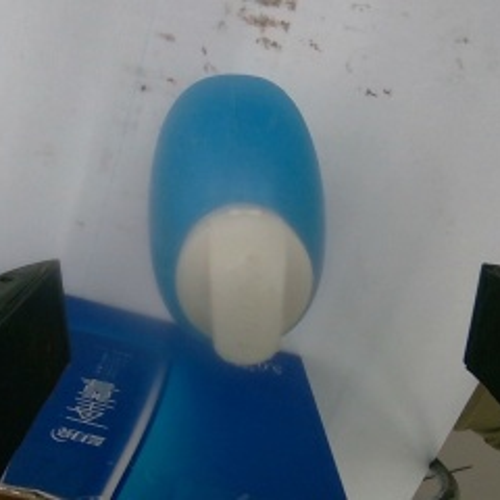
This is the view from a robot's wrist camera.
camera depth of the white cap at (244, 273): 10 centimeters
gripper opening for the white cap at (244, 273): 3 centimeters
